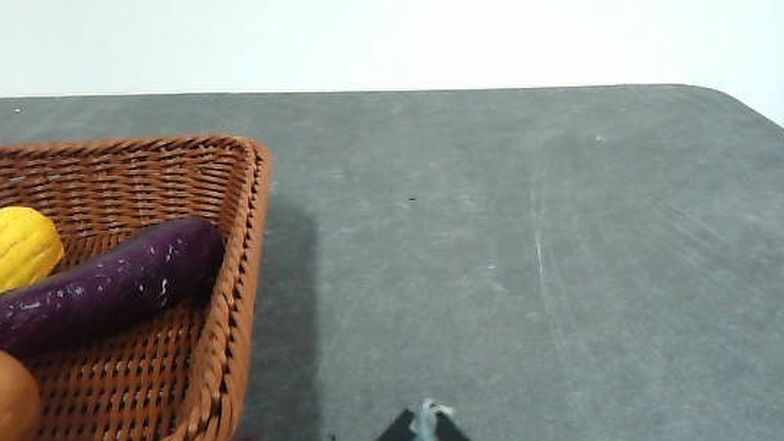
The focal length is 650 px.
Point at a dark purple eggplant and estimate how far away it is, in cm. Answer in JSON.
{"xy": [169, 263], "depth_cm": 31.7}
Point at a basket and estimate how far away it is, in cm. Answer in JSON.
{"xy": [140, 401], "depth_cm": 28.9}
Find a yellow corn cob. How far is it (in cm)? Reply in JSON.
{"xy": [9, 250], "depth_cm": 32.0}
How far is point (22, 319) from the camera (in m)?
0.268
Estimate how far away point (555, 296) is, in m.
0.386
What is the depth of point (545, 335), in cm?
35.4
